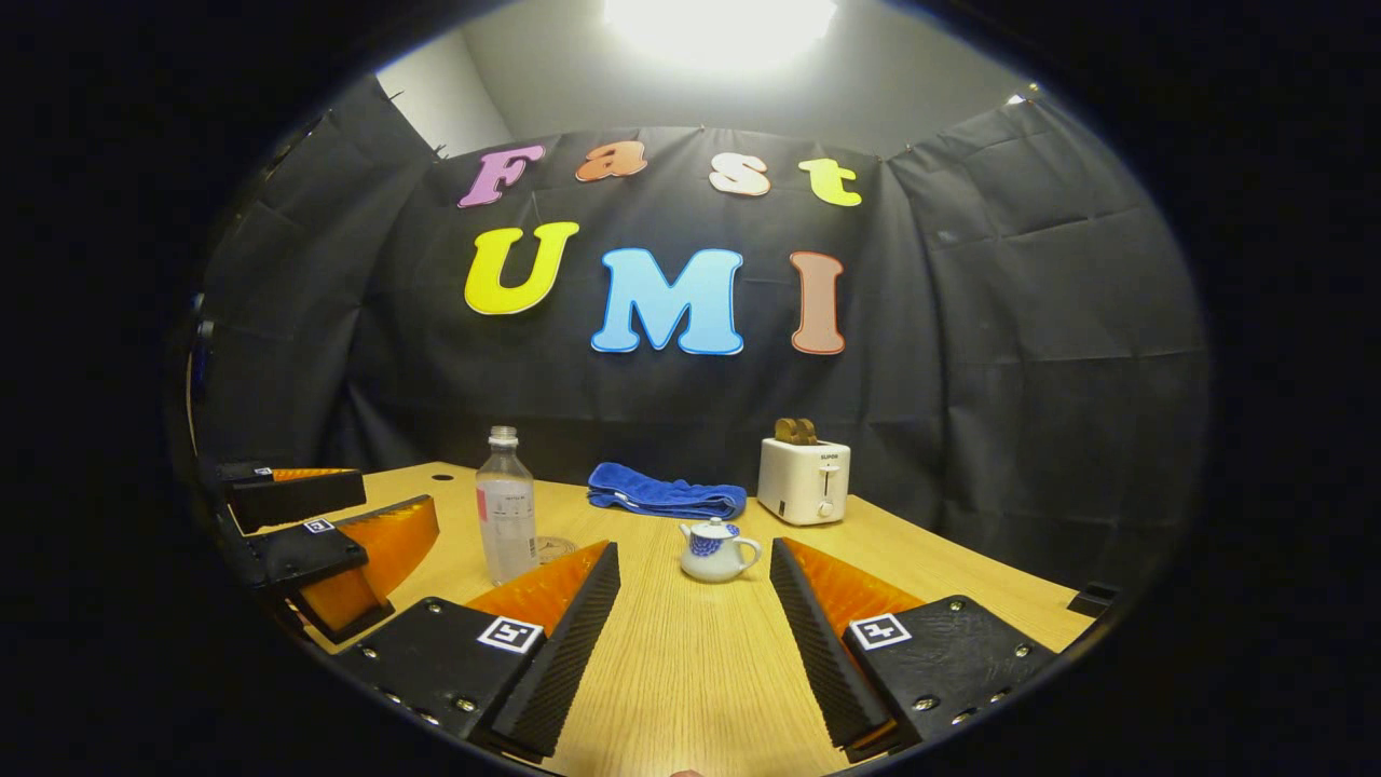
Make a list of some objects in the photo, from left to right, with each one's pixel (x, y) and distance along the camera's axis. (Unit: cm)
1. colorful letter sign: [483, 291]; 72.6 cm
2. clear plastic bottle: [505, 495]; 27.5 cm
3. colorful letter sign: [505, 166]; 77.3 cm
4. blue towel: [610, 484]; 69.8 cm
5. colorful letter sign: [626, 158]; 84.6 cm
6. colorful letter sign: [702, 290]; 79.4 cm
7. white and blue teapot: [712, 554]; 35.9 cm
8. colorful letter sign: [734, 173]; 87.3 cm
9. white toaster: [801, 485]; 56.6 cm
10. colorful letter sign: [818, 332]; 82.8 cm
11. colorful letter sign: [825, 174]; 88.7 cm

